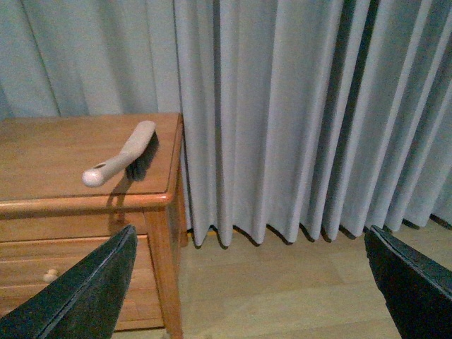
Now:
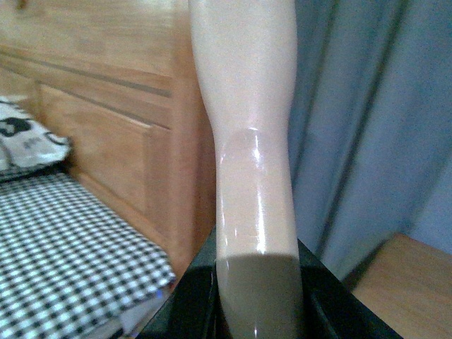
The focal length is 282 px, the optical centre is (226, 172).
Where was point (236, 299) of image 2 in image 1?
moved
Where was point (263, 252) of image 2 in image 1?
moved
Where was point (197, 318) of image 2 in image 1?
on the gripper
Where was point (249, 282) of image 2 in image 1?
moved
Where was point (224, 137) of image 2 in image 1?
moved
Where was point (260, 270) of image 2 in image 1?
moved
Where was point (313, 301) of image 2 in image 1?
on the gripper
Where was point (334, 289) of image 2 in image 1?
on the gripper
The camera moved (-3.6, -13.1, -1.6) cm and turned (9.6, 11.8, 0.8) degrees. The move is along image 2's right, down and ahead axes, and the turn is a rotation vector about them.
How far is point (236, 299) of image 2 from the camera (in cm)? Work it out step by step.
Match in image 1: it moved, so can't triangulate
Depth by eye: about 6.8 cm
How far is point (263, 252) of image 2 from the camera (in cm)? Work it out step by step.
Match in image 1: it moved, so can't triangulate
Depth by eye: about 6.9 cm
